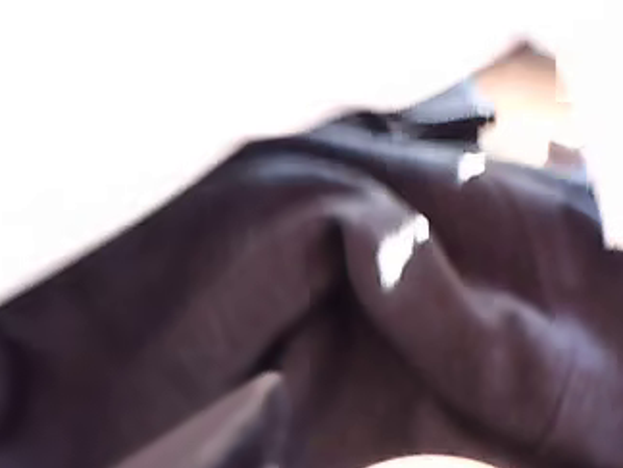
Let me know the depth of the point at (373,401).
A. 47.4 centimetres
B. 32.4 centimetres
B. 32.4 centimetres

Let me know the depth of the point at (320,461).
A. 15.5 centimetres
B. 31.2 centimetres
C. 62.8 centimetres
B. 31.2 centimetres

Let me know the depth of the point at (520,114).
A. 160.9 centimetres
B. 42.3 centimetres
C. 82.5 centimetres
B. 42.3 centimetres

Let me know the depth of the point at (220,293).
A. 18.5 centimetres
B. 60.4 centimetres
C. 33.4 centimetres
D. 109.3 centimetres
C. 33.4 centimetres

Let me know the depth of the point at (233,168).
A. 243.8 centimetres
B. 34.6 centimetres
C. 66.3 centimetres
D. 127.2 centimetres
B. 34.6 centimetres

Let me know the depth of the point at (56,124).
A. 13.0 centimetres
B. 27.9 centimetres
B. 27.9 centimetres

